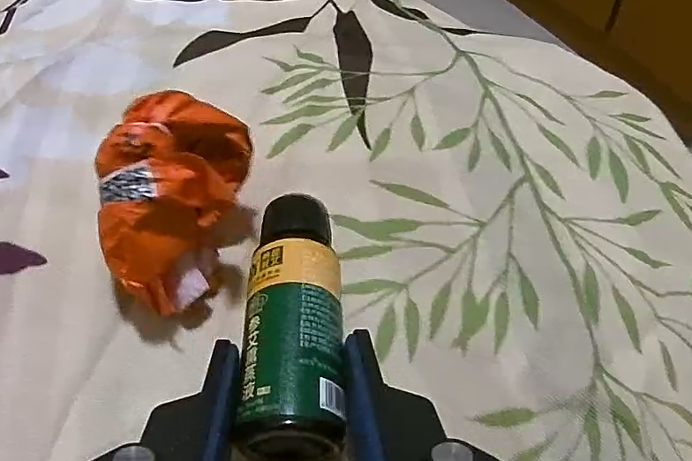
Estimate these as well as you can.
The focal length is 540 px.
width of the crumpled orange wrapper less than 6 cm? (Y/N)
Y
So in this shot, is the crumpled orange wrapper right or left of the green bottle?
left
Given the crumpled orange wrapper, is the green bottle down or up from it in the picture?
down
